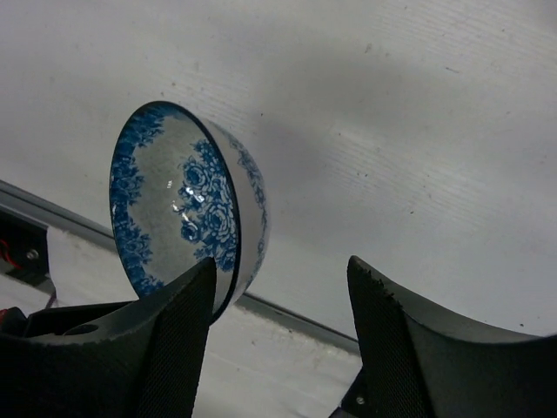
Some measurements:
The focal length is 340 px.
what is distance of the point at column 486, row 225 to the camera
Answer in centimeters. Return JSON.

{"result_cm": 28.5}

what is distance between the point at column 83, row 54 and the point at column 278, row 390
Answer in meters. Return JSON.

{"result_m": 0.427}

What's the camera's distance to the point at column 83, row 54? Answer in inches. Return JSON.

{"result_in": 12.4}

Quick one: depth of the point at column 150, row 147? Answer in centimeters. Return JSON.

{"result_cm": 19.6}

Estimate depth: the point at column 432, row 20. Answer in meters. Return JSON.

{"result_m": 0.237}

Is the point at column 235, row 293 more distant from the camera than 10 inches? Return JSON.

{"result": false}

